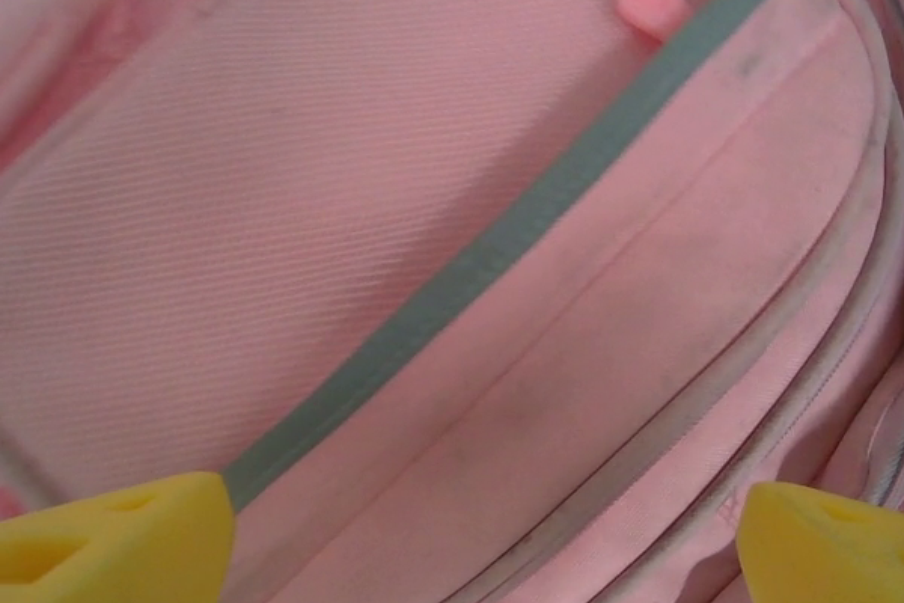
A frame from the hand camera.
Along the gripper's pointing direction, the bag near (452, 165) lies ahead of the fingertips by 6.5 cm.
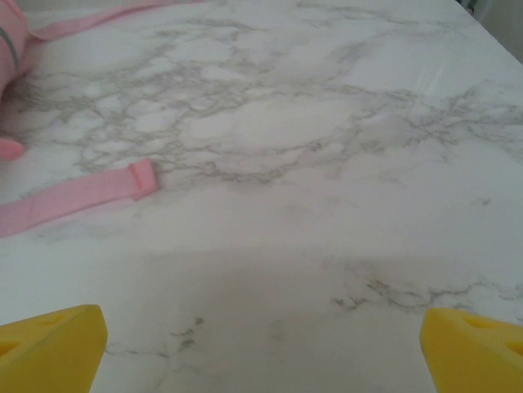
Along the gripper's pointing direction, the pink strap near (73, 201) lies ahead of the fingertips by 10.1 cm.
